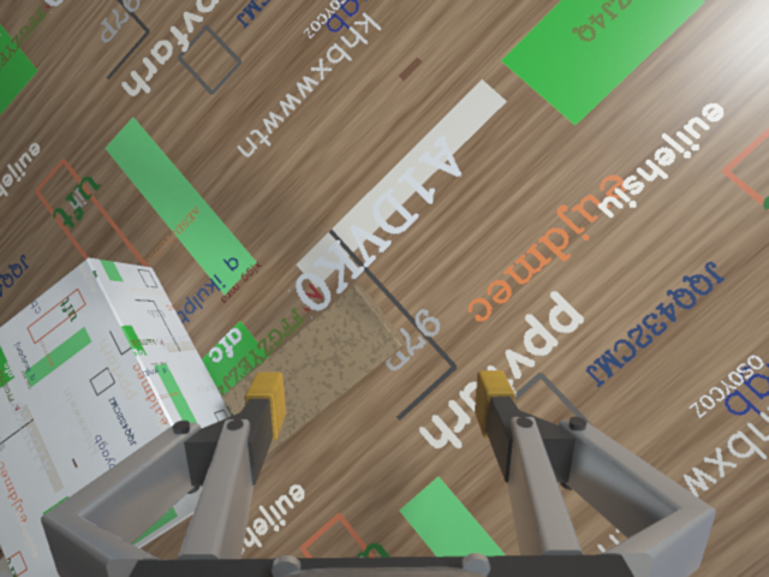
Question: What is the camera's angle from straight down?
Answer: approx. 13°

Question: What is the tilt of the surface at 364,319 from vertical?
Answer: approx. 90°

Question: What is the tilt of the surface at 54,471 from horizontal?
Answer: approx. 0°

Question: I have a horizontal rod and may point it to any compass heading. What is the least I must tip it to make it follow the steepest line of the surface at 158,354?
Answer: approx. 90°

